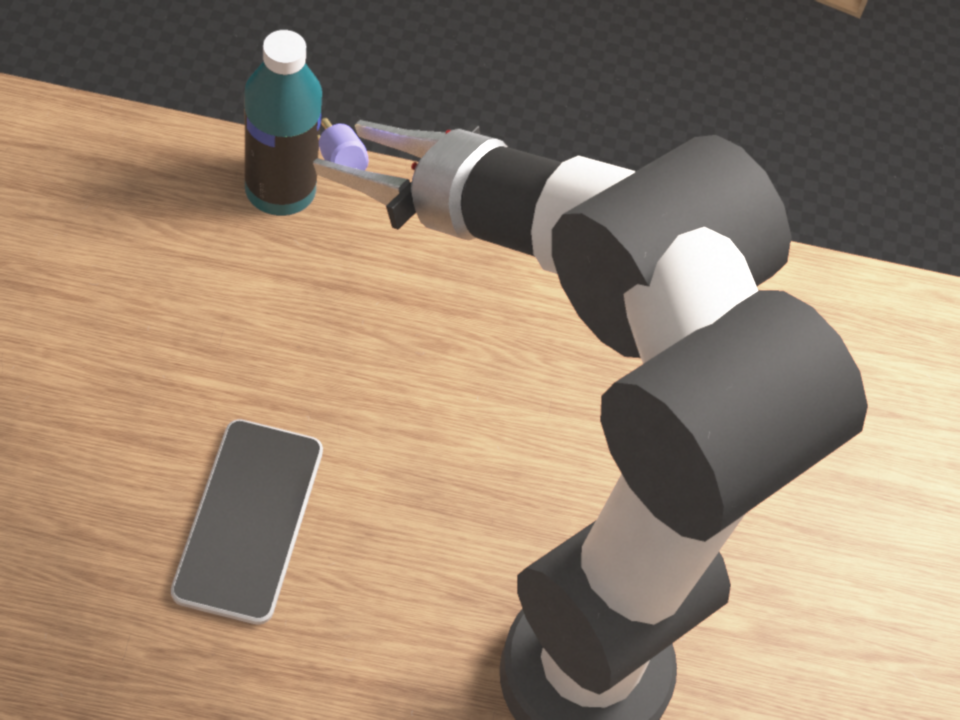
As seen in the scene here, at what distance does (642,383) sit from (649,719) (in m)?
0.405

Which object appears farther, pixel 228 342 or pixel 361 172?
pixel 228 342

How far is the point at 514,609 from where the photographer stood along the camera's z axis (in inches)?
49.30

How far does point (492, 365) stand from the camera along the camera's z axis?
1355 mm

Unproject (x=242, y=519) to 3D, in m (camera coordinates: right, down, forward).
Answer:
(-0.167, 0.112, 1.256)

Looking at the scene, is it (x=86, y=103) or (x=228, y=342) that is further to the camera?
(x=86, y=103)

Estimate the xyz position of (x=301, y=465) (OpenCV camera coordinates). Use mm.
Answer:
(-128, 76, 1283)

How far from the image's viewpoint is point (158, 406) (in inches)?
51.34

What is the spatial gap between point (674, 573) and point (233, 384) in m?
0.452

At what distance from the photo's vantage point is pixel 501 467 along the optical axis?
1.310 meters

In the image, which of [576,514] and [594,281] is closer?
[594,281]

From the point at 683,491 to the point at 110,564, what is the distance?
518 millimetres

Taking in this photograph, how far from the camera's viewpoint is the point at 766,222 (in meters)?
0.964

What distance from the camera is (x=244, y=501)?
4.144 ft

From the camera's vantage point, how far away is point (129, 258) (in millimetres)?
1368

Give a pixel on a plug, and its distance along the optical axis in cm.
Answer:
(342, 146), 110.1 cm

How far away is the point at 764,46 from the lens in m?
2.793

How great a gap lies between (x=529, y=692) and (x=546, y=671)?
0.018 meters
